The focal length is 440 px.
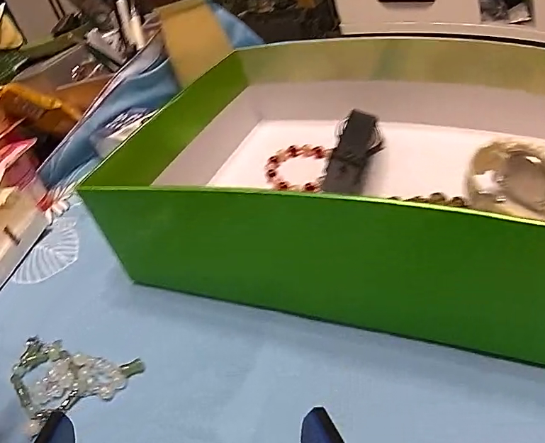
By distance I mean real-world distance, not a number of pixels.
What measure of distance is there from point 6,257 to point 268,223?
0.238 meters

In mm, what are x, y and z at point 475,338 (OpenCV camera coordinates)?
(88, 45, 167)

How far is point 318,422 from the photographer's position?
0.337 ft

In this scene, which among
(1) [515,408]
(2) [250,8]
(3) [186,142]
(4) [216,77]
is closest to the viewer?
(1) [515,408]

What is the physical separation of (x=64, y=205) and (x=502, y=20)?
1842mm

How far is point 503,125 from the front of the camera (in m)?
0.295

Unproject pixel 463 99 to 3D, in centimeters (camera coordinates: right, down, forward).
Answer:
(14.6, -9.6, 29.9)

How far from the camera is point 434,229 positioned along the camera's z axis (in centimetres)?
14.4

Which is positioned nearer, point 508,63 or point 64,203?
point 508,63

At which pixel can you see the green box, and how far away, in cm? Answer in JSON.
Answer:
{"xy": [396, 264], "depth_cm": 16.1}

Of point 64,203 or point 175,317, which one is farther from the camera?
point 64,203

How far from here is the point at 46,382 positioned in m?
0.206

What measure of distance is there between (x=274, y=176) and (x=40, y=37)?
3.103 metres

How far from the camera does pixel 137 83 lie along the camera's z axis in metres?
0.440

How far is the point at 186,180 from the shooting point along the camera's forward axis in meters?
0.302

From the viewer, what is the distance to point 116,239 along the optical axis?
0.233 metres

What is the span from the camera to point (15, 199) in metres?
0.306

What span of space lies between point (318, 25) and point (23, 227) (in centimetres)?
188.7
